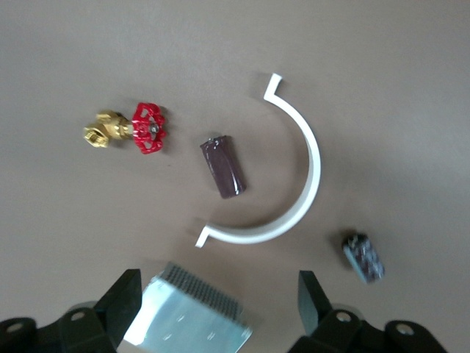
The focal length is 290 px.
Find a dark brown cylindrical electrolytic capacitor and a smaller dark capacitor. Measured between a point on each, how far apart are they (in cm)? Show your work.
Dark brown cylindrical electrolytic capacitor: pixel (217, 148), depth ≈ 29.5 cm
Smaller dark capacitor: pixel (358, 248), depth ≈ 30.5 cm
Offset in the image plane ≈ 18.3 cm
Depth offset = 30.5 - 29.5 = 1.0 cm
Distance = sqrt(offset in the image plane^2 + depth offset^2) = sqrt(18.3^2 + 1.0^2) = 18.3 cm
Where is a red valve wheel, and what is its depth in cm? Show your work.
Position in the image: (147, 120)
Opposite edges: (146, 103), (151, 152)
Size in the image = sqrt((151 - 146)^2 + (152 - 103)^2) = 49 px
Actual size ≈ 4.8 cm
Depth = focal length * actual size / size in the image = 290 * 4.8 / 49 = 28.4 cm
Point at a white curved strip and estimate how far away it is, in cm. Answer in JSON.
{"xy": [263, 233], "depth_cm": 31.5}
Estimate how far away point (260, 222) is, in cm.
33.0
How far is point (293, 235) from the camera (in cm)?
33.1
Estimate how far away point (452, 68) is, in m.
0.274
